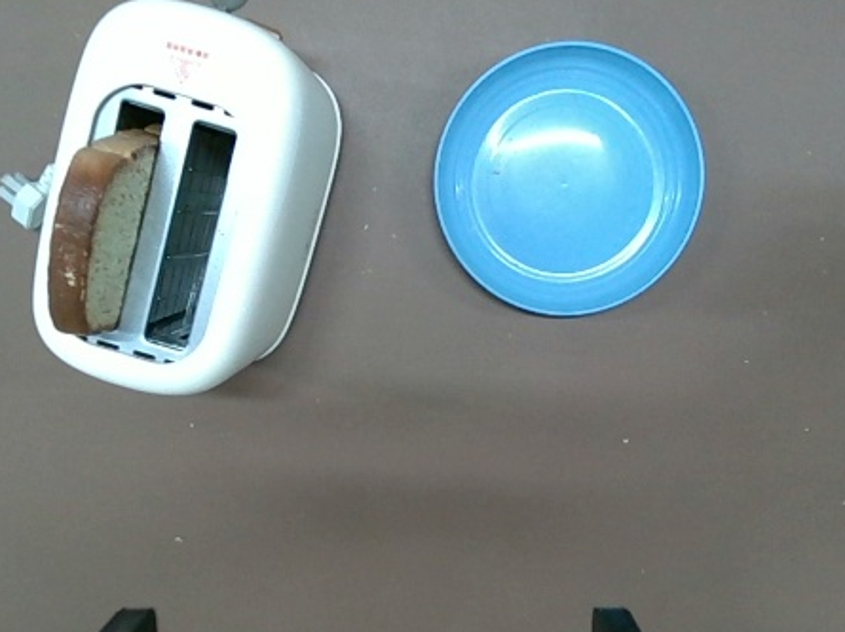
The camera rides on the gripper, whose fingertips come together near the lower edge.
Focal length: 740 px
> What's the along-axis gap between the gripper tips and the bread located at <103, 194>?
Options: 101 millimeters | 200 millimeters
200 millimeters
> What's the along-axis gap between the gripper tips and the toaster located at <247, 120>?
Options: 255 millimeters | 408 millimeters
255 millimeters
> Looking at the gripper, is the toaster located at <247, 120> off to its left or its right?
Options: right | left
left
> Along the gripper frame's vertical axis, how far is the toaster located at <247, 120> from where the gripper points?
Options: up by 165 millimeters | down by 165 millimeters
up by 165 millimeters
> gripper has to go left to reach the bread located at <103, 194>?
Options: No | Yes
Yes
